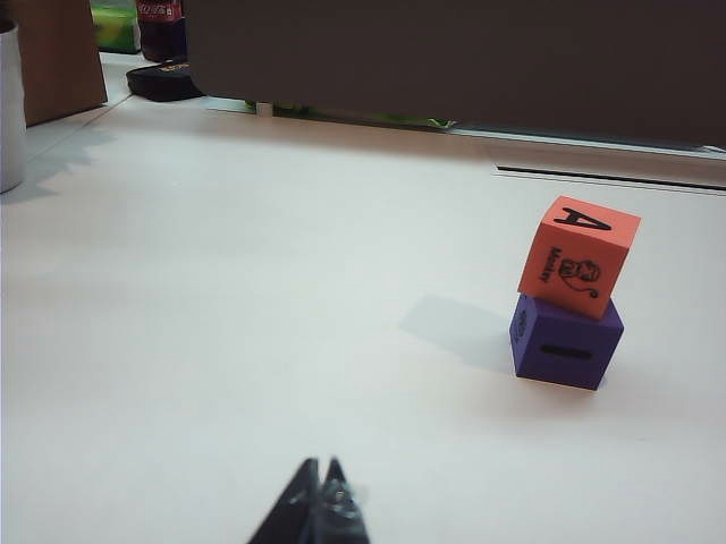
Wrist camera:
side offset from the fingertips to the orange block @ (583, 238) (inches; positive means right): 5
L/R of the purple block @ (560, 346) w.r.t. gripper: right
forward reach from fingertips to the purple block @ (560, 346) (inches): 7
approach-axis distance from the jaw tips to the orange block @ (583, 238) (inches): 8
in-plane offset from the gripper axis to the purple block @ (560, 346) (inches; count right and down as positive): 5, 4
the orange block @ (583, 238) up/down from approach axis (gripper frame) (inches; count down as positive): 2
